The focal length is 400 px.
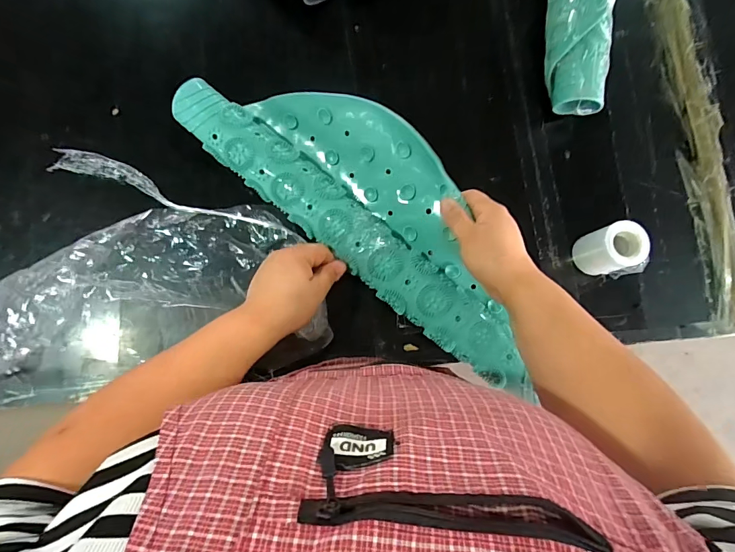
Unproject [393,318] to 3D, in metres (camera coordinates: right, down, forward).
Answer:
(0.032, 0.053, 0.502)

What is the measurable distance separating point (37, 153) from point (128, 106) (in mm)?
121

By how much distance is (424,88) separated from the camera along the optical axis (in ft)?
1.89

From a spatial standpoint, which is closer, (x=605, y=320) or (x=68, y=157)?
(x=68, y=157)

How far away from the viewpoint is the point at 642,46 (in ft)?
1.97

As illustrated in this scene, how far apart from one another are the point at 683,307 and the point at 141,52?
2.601 feet

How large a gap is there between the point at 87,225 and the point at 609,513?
582mm

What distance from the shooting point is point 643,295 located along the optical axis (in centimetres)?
54.5

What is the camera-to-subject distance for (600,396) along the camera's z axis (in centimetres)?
32.9

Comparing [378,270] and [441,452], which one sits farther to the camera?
[378,270]

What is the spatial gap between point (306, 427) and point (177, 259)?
1.086 ft

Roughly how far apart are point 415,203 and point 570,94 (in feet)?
0.83

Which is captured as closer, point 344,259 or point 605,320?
point 344,259

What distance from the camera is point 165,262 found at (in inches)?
18.43

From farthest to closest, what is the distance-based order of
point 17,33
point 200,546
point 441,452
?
point 17,33 → point 441,452 → point 200,546

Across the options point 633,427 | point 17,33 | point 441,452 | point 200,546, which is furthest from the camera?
point 17,33

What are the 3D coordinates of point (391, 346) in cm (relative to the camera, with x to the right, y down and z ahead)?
(3.0, 8.7, 49.4)

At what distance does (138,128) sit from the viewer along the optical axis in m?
0.51

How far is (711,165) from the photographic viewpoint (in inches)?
22.68

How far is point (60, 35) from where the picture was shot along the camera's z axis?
51.0 cm

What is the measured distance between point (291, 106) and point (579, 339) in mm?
408

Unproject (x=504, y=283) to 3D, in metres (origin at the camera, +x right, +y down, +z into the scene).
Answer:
(0.132, 0.007, 0.392)

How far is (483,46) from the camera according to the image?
1.935ft
